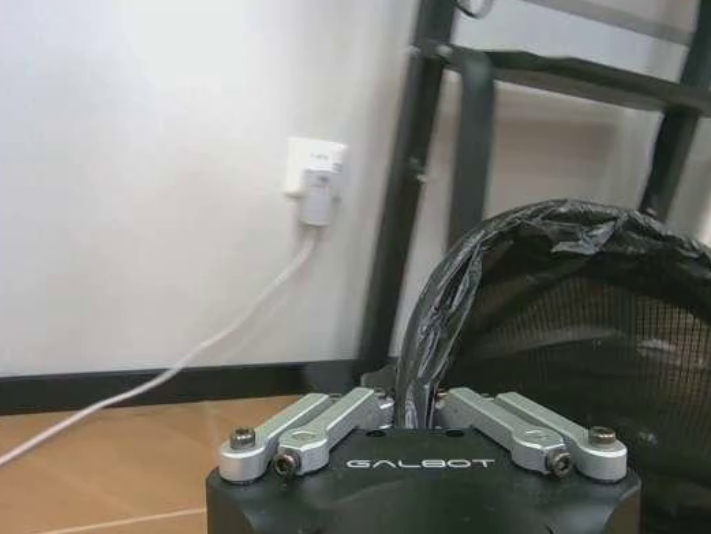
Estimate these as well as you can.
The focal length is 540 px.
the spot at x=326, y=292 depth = 35.1in
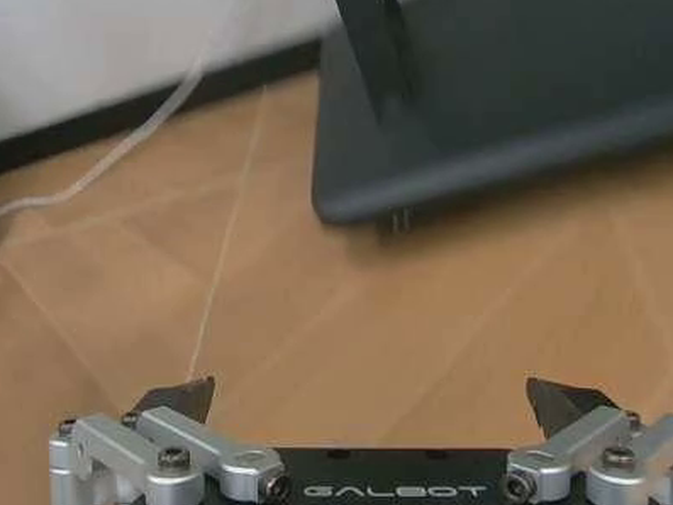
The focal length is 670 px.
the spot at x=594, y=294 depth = 20.2in
